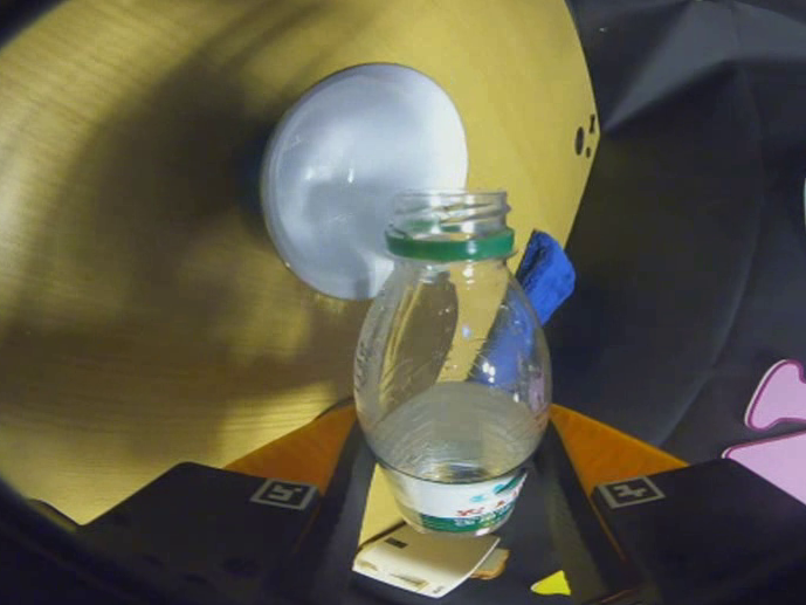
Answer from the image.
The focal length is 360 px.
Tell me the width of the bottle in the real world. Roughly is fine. 6 cm
